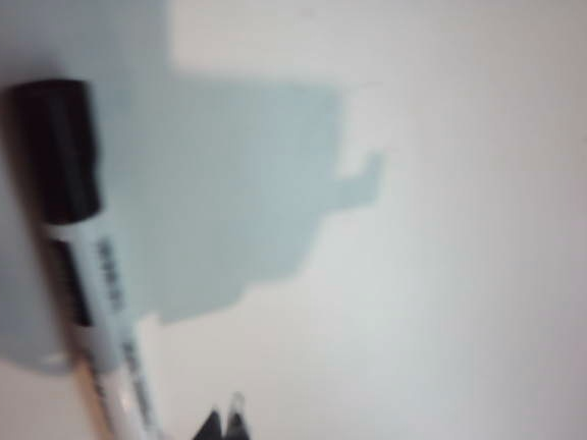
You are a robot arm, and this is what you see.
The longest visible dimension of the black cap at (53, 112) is 33 millimetres.
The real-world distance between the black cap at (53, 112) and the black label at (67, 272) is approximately 41 millimetres.
